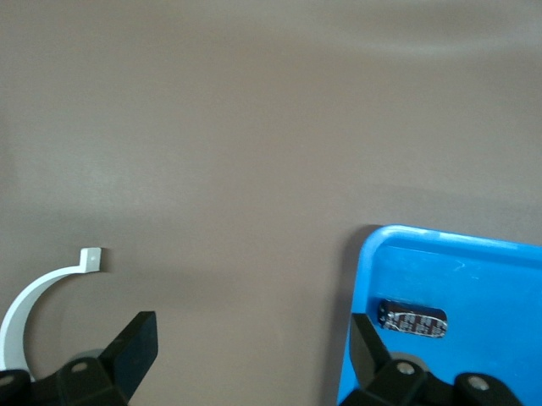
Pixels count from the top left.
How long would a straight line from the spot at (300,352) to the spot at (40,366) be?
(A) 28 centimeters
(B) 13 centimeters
(A) 28 centimeters
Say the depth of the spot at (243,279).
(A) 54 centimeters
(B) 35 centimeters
(B) 35 centimeters
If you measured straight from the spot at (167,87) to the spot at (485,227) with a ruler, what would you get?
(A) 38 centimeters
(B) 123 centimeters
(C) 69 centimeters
(A) 38 centimeters
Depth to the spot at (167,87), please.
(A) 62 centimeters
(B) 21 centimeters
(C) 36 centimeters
(C) 36 centimeters
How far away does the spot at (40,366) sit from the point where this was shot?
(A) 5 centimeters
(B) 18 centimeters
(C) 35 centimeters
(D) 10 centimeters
(C) 35 centimeters
